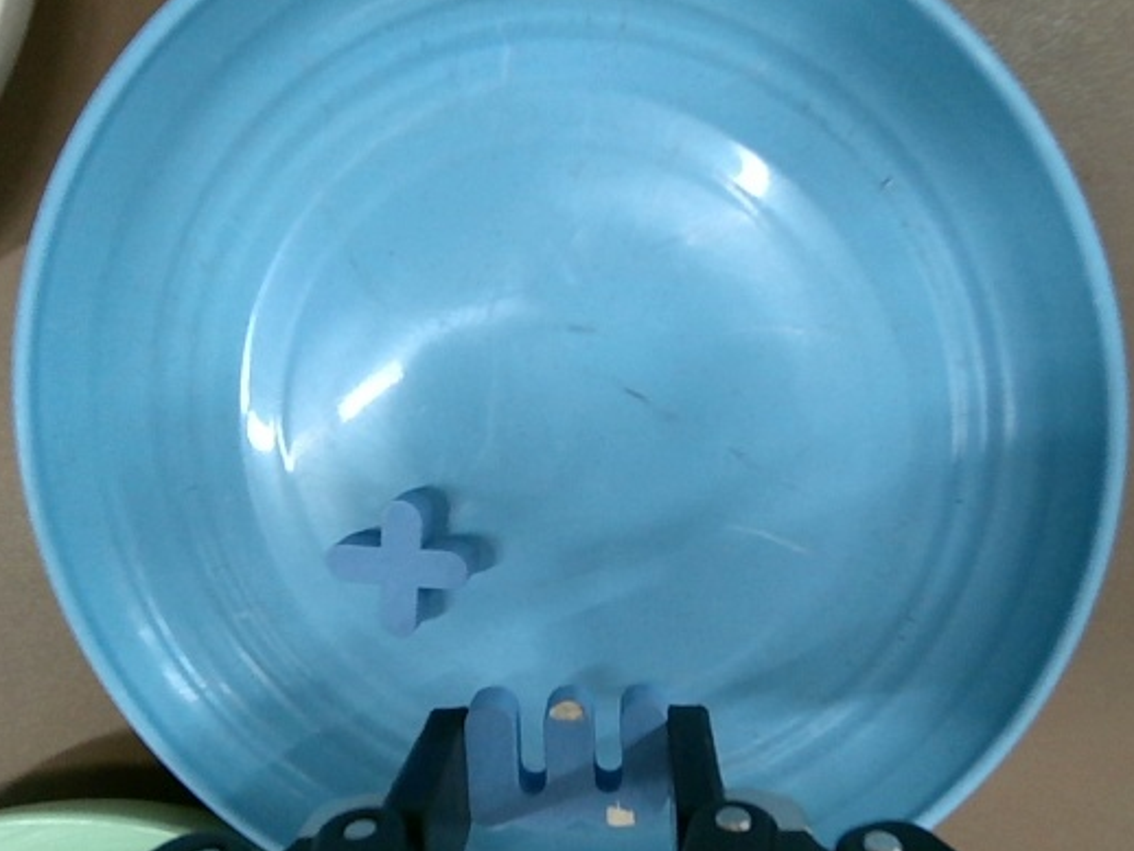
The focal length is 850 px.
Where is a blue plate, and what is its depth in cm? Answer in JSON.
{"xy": [649, 241], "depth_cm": 16.1}
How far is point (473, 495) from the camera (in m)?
0.174
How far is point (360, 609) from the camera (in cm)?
17.9
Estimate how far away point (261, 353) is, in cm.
16.9
